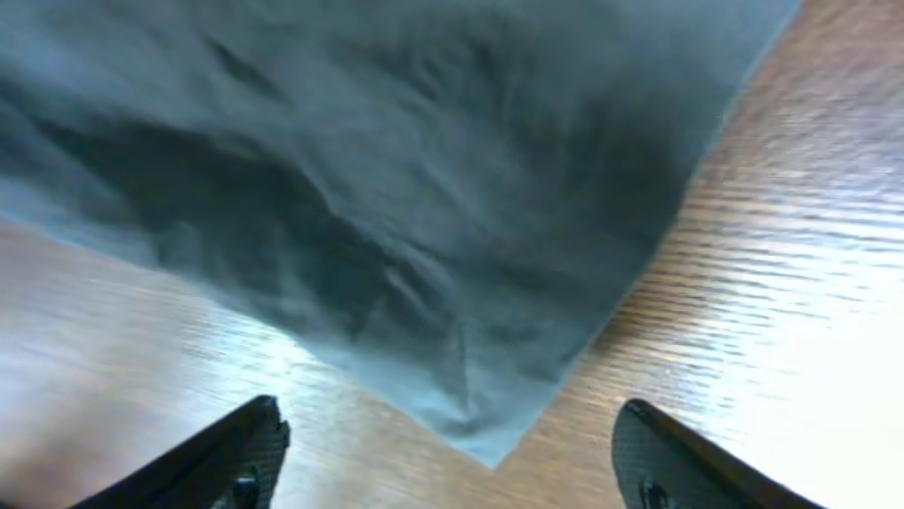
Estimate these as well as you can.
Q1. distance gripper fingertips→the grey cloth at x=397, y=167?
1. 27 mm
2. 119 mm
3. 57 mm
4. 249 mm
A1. 3.

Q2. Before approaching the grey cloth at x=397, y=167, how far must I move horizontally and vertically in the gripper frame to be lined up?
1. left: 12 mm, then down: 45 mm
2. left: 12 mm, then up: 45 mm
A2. 2.

